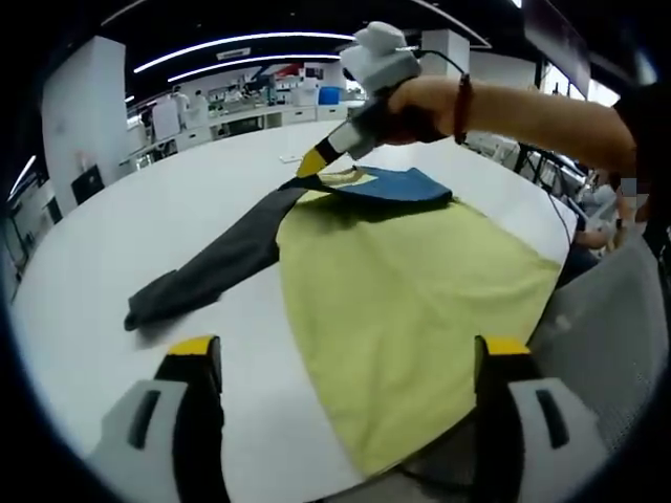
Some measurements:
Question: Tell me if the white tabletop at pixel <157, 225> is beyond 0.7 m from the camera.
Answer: no

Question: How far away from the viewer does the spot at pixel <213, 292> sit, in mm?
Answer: around 208 mm

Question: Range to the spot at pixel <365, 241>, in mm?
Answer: around 280 mm

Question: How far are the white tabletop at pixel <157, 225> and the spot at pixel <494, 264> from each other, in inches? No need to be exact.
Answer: around 22 in

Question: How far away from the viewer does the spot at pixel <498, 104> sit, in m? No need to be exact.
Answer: around 0.12 m

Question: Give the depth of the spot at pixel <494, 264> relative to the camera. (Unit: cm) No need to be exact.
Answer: around 25 cm

